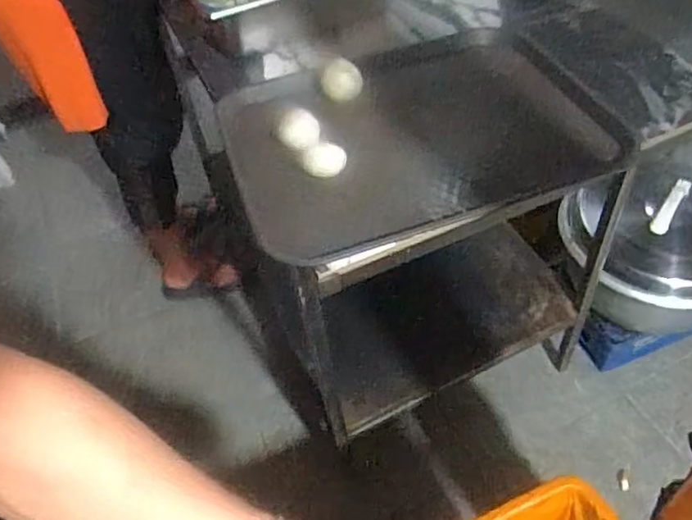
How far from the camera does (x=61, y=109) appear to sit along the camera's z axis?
1.238m

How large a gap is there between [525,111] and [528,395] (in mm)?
862

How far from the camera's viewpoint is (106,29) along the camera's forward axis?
1.301 meters

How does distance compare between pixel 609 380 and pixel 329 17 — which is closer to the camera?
pixel 329 17

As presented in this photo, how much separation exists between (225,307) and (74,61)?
0.829 m

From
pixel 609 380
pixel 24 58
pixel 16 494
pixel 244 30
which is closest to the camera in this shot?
pixel 16 494

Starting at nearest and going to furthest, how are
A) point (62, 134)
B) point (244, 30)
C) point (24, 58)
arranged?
point (244, 30) < point (24, 58) < point (62, 134)

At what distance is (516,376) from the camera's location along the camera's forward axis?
1457 mm

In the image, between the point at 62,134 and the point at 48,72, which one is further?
the point at 62,134

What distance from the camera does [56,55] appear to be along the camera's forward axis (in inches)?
45.48

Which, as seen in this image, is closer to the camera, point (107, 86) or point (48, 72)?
point (48, 72)

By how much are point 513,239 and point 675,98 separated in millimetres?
731

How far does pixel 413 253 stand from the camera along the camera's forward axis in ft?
2.086

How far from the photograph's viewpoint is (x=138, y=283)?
1.873 metres

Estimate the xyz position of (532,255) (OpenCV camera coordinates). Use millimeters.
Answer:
(460, -11, 1427)

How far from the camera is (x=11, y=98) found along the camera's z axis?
7.444ft

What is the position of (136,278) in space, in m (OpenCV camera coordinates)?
(-0.653, 0.058, 1.873)

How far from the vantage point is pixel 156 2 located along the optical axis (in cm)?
118.4

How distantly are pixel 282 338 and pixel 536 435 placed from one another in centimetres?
73.7

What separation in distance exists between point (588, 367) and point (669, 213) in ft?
1.412

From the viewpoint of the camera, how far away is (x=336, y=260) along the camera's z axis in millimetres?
594

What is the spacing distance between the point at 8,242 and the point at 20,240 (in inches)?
1.74

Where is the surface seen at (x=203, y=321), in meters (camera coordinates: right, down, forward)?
(-0.429, 0.187, 1.800)
